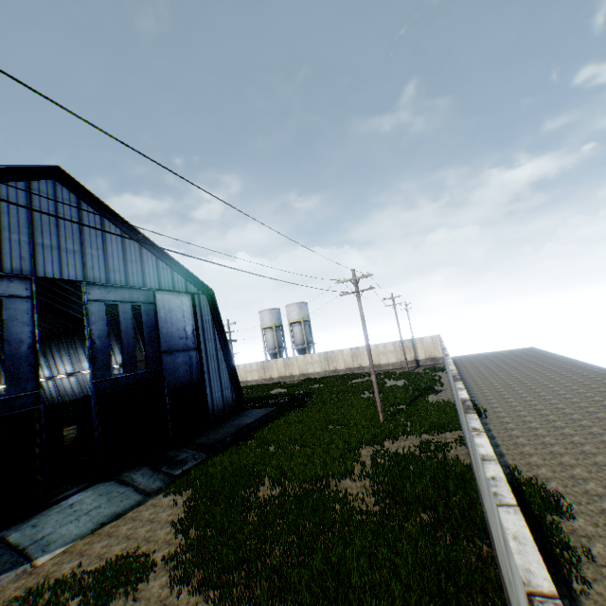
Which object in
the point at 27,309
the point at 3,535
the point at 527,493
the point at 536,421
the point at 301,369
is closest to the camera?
the point at 527,493

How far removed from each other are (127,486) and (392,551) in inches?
526

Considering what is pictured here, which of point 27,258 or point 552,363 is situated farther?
point 552,363

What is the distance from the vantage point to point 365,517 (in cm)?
959

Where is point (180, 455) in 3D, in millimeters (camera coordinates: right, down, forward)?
(-7303, 9108, 18047)

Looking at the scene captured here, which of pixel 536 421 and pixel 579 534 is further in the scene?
pixel 536 421

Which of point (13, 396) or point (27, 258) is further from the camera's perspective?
point (27, 258)

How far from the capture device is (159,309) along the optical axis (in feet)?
69.9

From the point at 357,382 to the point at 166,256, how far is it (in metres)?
24.6

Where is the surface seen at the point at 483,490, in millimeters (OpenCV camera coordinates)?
(3595, 3727, 6039)

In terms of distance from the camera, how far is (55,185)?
1661cm

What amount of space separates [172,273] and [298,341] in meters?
33.1

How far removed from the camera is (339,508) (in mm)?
10523

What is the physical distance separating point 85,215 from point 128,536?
1654 cm

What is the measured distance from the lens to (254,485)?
13070 millimetres

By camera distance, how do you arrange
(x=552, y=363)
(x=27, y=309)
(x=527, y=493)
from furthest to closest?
(x=552, y=363), (x=27, y=309), (x=527, y=493)

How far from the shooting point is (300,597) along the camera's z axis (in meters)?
6.96

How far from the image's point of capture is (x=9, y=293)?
13.7 meters

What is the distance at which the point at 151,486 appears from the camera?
49.6ft

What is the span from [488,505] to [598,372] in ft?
83.1

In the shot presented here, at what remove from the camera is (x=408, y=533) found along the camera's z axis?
8.48 metres

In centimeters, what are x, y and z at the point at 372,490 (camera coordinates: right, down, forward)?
(253, 683, 1102)

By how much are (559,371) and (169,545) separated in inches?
1161
